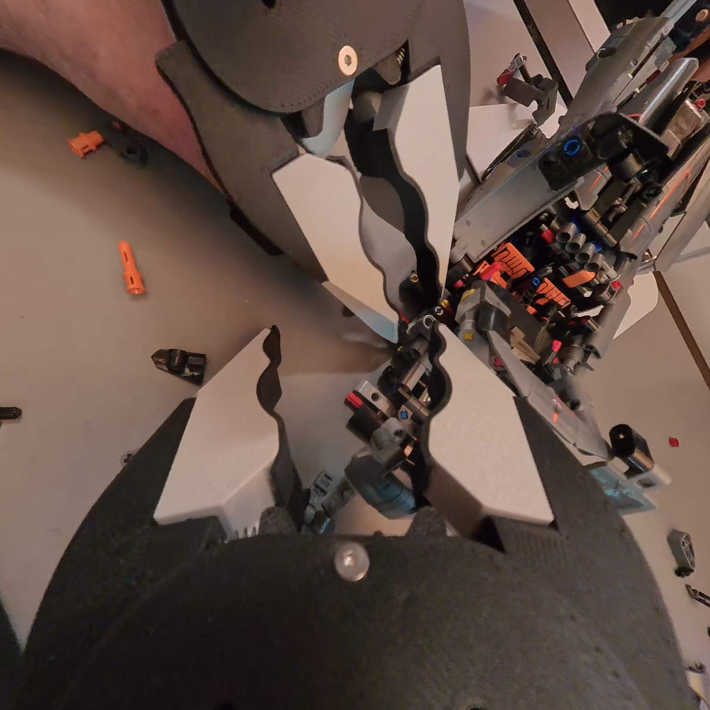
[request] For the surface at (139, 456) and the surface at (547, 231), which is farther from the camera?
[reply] Checking the surface at (139, 456) against the surface at (547, 231), the farther from the camera turns out to be the surface at (547, 231).
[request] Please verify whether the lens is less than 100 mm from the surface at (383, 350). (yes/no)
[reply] No
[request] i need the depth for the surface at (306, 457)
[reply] The surface at (306, 457) lies at roughly 152 mm from the camera.
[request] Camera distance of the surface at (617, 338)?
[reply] From the viewpoint of this photo, the surface at (617, 338) is 263 mm away.
